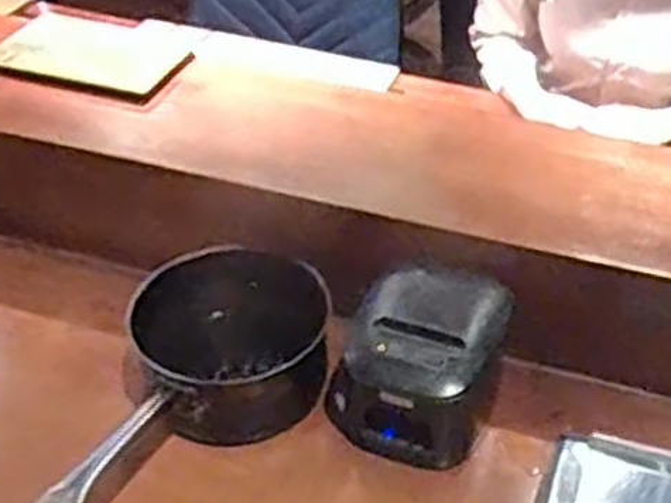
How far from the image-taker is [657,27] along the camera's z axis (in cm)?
140.4

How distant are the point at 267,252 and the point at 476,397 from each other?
260 millimetres

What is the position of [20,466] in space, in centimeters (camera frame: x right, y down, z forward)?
(-28.7, 19.9, 94.2)

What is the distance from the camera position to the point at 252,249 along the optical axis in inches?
39.82

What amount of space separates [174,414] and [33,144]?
0.378 metres

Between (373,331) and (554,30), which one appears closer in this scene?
(373,331)

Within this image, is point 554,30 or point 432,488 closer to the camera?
point 432,488

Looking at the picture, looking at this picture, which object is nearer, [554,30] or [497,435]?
[497,435]

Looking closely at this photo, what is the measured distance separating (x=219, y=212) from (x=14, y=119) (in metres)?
0.265

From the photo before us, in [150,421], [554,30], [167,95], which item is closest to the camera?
[150,421]

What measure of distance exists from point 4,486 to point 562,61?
99.7 cm

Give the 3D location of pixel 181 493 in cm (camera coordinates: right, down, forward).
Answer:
(-13.2, 21.3, 87.7)

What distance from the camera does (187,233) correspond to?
1.097 meters

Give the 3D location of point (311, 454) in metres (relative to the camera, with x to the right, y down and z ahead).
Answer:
(-0.020, 0.187, 0.907)

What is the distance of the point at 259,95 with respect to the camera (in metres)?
1.182

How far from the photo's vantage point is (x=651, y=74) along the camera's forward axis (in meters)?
1.435

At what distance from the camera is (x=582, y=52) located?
4.792 feet

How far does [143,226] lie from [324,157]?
23.6 centimetres

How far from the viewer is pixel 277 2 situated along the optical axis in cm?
188.6

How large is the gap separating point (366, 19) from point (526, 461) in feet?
3.361

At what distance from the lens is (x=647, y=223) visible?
0.951 m

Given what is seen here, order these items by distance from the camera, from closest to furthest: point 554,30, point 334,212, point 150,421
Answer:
point 150,421 → point 334,212 → point 554,30

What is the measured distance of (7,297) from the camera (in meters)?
1.173
